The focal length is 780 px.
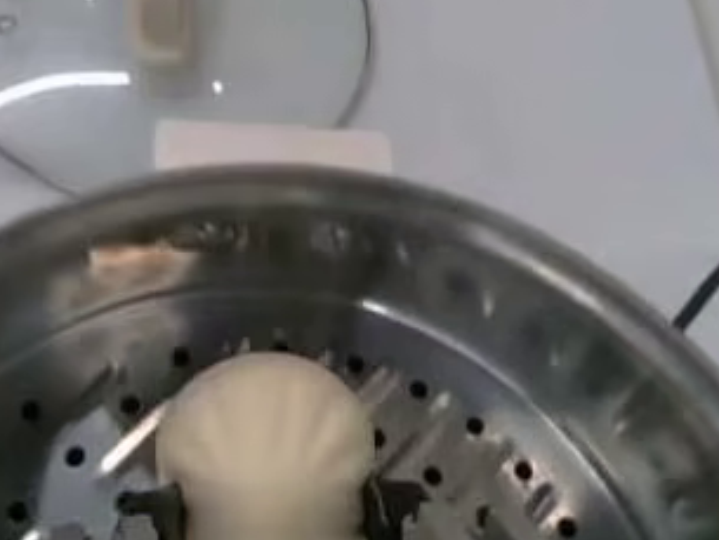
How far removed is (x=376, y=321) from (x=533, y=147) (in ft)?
0.995

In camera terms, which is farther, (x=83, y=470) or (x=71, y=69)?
(x=71, y=69)

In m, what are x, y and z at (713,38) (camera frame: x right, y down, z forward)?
(0.247, -0.163, 0.607)

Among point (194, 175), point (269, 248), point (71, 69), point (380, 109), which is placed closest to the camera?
point (194, 175)

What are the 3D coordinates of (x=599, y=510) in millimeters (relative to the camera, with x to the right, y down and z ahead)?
(74, 75, 252)

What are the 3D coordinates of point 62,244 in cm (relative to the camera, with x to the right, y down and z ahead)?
(-8.1, -0.7, 20.2)

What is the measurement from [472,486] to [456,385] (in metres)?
0.034

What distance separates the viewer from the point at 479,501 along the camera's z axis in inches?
10.32

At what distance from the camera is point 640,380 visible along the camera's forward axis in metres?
0.226

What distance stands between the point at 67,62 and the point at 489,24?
28.8cm

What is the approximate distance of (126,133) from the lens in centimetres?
45.6

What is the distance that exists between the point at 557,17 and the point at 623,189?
5.42 inches

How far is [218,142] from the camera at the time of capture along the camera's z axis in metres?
0.249

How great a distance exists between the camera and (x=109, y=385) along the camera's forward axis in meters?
0.247

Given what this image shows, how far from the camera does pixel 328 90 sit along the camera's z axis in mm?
503

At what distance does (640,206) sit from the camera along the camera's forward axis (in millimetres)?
537

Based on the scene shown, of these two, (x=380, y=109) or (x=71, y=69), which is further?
(x=380, y=109)

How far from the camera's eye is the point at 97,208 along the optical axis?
0.207 meters

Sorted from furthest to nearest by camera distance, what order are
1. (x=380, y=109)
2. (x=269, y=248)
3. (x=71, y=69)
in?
(x=380, y=109)
(x=71, y=69)
(x=269, y=248)

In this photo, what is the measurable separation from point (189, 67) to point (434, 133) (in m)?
0.162

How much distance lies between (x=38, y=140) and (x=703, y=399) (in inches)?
14.66

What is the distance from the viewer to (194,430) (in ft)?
0.742

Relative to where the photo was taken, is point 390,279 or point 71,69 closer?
point 390,279
